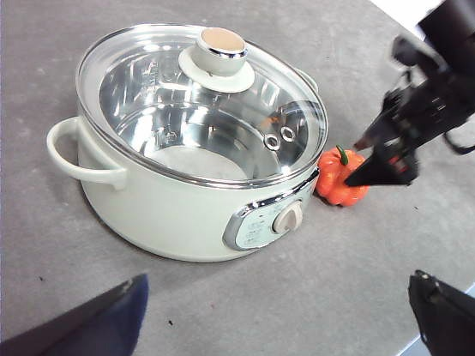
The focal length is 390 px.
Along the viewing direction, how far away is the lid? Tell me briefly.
Looks like 49.4 cm.
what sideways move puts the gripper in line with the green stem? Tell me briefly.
From here, 7.9 cm to the right.
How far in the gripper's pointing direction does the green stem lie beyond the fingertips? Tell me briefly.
38.1 cm.
